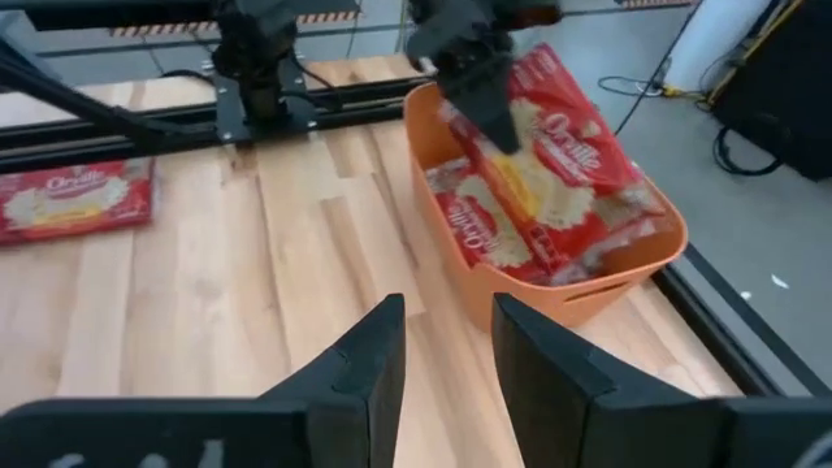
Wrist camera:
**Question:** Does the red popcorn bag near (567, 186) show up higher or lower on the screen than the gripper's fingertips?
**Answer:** Higher.

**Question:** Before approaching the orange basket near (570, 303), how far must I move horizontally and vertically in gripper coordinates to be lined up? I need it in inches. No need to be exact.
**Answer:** Right by 5 in, down by 5 in.

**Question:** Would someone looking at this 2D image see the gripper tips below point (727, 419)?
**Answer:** No.

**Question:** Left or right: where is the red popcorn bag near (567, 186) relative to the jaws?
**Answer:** Right.

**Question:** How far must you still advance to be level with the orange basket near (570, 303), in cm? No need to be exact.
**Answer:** 21 cm.

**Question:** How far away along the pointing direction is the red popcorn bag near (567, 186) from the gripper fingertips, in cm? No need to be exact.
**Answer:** 26 cm.

